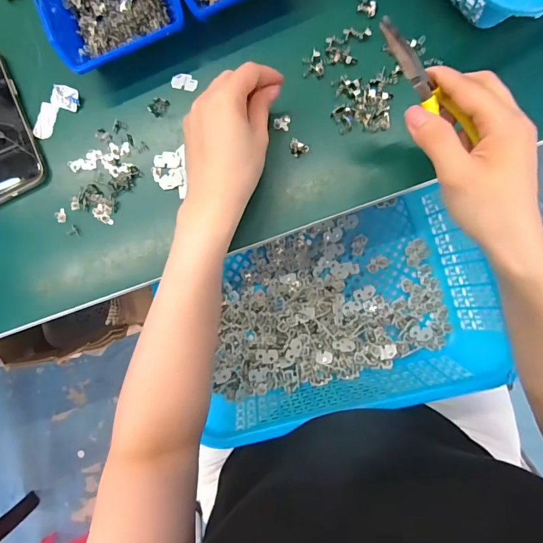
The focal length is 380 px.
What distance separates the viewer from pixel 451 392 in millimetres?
410

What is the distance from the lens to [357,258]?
0.492 meters

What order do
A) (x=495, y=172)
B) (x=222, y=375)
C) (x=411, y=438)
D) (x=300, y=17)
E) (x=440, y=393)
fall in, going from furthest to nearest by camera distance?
(x=222, y=375), (x=440, y=393), (x=300, y=17), (x=411, y=438), (x=495, y=172)

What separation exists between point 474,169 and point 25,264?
38.7 cm

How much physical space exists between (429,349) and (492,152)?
29.8 cm

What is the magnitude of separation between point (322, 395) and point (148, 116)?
352mm

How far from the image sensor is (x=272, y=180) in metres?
0.360

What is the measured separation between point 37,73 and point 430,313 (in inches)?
20.58

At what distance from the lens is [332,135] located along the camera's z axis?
0.359 m

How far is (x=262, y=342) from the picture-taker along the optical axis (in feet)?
1.572

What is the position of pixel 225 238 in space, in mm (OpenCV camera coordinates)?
(-37, -27, 301)

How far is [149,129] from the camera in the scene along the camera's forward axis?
1.190ft

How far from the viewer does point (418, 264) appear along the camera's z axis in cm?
49.4

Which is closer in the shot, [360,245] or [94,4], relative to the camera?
[94,4]

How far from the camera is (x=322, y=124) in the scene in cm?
35.8

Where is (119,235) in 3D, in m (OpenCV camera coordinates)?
(-0.150, -0.036, 0.363)

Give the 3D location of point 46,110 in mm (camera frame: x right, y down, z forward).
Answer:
(-233, -167, 364)

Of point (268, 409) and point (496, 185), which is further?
point (268, 409)

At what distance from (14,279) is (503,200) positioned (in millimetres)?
412

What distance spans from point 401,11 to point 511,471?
387 mm

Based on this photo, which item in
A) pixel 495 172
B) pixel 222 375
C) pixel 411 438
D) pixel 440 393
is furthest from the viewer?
pixel 222 375

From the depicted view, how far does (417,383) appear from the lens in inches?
17.01

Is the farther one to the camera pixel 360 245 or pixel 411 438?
pixel 360 245
